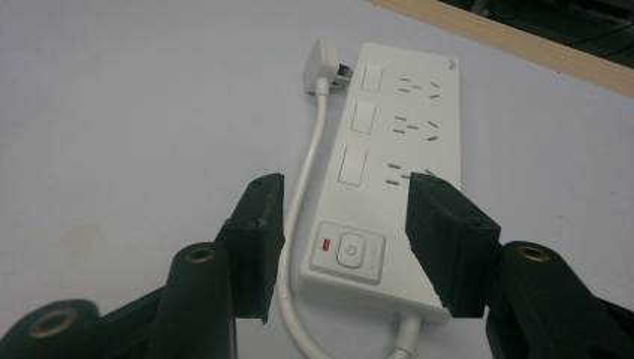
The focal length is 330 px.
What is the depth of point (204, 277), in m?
0.065
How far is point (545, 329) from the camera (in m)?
0.051
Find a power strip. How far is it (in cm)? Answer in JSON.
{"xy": [388, 141], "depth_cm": 22.1}
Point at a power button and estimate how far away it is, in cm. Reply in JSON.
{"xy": [349, 250], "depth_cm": 17.4}
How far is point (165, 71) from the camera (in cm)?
29.4
